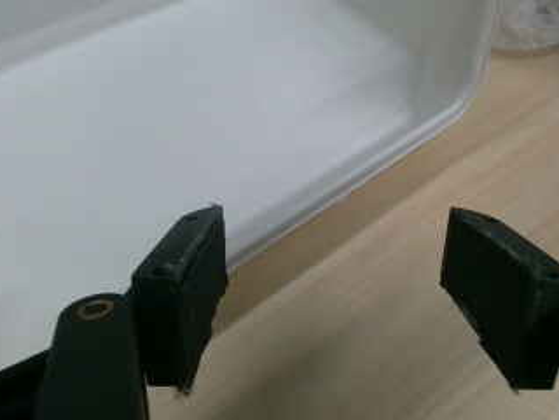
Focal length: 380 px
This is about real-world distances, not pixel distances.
line length the spot at column 505, row 350 to the spot at column 18, row 357 = 160 millimeters.
larger camera distance the spot at column 505, row 350 or the spot at column 23, row 237 = The spot at column 23, row 237.
Distance (the spot at column 348, row 48, the spot at column 472, row 37) = 87 millimeters.
foreground pick, the spot at column 348, row 48 vs the spot at column 18, row 357 = The spot at column 18, row 357.
which nearer the spot at column 131, row 53 vs the spot at column 526, row 205 = The spot at column 526, row 205.
Euclidean the spot at column 131, row 53–the spot at column 23, row 237 = 118 millimeters.
the spot at column 472, row 37 depth value = 142 millimeters.
